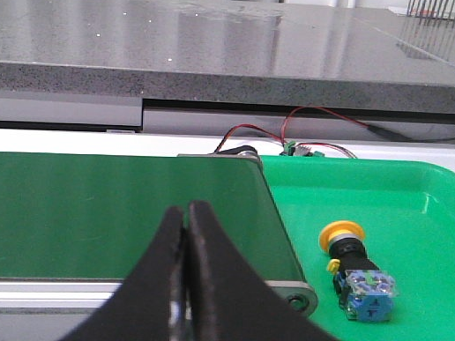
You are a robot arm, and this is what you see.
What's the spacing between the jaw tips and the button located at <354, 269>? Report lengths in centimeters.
Estimated at 24.3 cm.

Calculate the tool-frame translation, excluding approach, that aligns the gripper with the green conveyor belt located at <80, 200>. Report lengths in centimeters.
Shift 7.6 cm left and 9.2 cm down.

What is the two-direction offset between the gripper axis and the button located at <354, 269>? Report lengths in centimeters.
You'd move 12.1 cm right and 14.1 cm down.

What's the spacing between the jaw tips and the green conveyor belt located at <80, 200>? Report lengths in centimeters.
Estimated at 21.1 cm.

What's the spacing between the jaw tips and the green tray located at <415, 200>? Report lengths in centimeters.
Estimated at 39.5 cm.

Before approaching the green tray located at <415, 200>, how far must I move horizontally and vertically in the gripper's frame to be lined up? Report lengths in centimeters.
Shift 23.1 cm right and 15.8 cm down.

